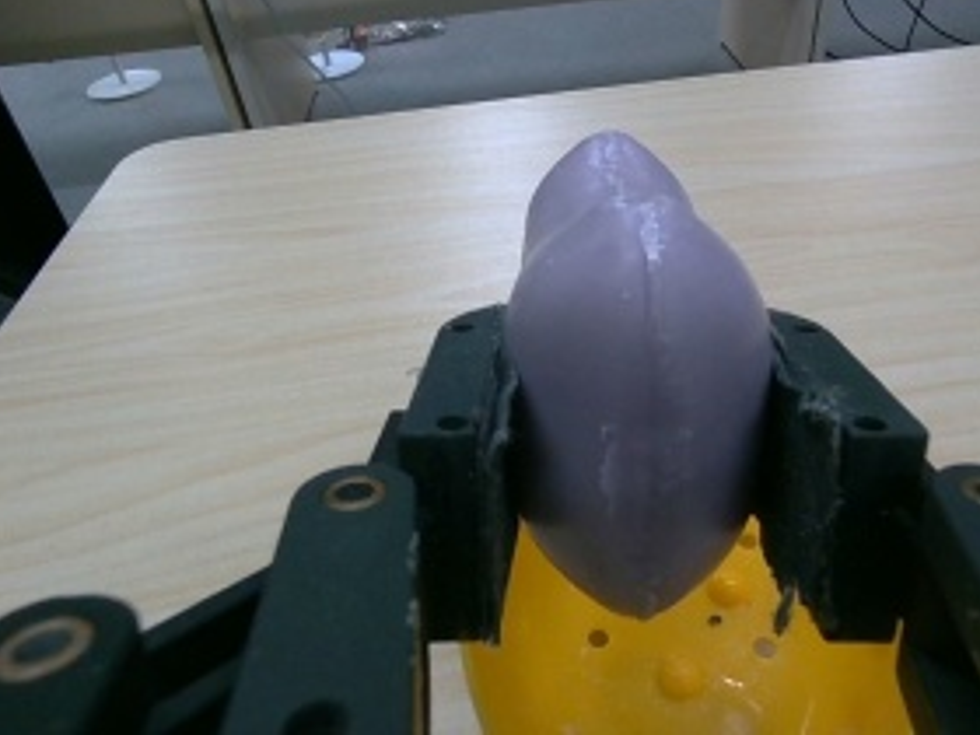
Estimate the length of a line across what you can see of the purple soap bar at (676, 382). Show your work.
Real size ≈ 2.9 cm
Edges: (513, 356), (765, 397)
Apparent size = √((765 − 513)² + (397 − 356)²) = 255 px
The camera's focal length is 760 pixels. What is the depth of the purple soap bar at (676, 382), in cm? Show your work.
Distance = focal length × real size / apparent size = 760 × 2.9 / 255 = 8.6 cm
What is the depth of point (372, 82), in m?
2.473
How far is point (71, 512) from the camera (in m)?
0.207
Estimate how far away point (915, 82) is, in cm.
40.3
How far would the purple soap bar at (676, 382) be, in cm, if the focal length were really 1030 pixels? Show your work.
Distance = focal length × real size / apparent size = 1030 × 2.9 / 255 = 11.7 cm
